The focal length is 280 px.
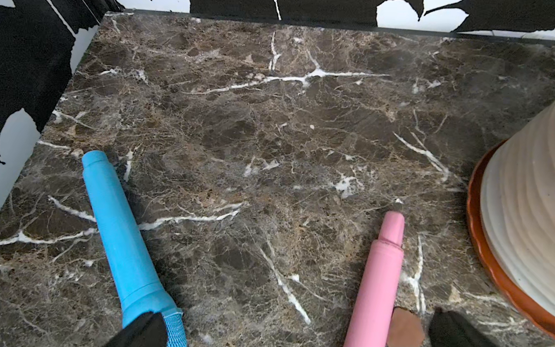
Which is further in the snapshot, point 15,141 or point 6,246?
point 15,141

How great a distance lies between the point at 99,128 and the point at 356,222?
13.66 inches

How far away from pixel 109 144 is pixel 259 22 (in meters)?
0.276

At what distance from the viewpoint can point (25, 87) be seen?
0.398m

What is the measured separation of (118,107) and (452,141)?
443 millimetres

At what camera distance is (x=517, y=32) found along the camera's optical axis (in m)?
0.409

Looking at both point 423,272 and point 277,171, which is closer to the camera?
point 423,272

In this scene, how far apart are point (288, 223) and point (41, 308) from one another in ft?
0.858

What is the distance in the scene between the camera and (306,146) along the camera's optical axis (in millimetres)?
350

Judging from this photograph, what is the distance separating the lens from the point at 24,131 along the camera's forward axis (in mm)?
403

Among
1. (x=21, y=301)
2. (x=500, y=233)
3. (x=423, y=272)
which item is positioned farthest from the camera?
(x=21, y=301)

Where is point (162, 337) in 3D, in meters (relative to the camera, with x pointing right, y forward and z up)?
(-0.038, 0.099, -0.052)

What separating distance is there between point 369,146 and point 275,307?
0.672ft

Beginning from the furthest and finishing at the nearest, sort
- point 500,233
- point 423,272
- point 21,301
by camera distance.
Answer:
point 21,301, point 423,272, point 500,233

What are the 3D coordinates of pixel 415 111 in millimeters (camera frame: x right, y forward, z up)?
(184, 356, 78)

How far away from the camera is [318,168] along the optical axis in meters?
0.336

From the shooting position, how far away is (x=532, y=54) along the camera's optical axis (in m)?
0.376

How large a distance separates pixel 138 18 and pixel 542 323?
24.89 inches

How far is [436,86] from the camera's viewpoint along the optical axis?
1.208 ft

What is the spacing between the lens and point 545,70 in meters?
0.364

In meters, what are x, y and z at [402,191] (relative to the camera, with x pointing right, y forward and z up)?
(0.148, 0.317, -0.019)

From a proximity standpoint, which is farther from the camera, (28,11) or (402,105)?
(28,11)

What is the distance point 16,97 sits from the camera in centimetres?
38.8
